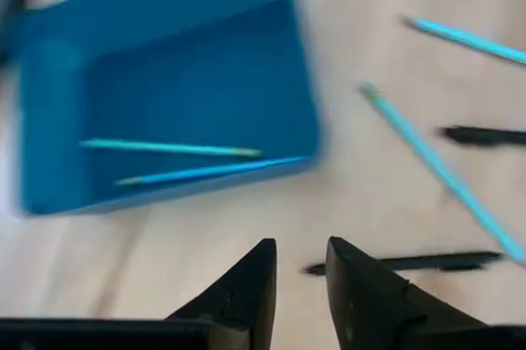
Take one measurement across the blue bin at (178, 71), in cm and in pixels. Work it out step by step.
True size ≈ 26.0 cm
Edge pixels: (20, 110), (311, 90)
Size in pixels = √((311 − 20)² + (110 − 90)²) = 292 px
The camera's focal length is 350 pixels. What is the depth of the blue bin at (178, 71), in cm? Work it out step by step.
Depth = focal length × true size ÷ size in pixels = 350 × 26.0 ÷ 292 = 31.2 cm
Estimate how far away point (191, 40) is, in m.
0.34
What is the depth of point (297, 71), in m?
0.31
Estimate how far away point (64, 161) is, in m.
0.33
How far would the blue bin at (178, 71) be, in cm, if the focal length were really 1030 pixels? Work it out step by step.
Depth = focal length × true size ÷ size in pixels = 1030 × 26.0 ÷ 292 = 91.7 cm
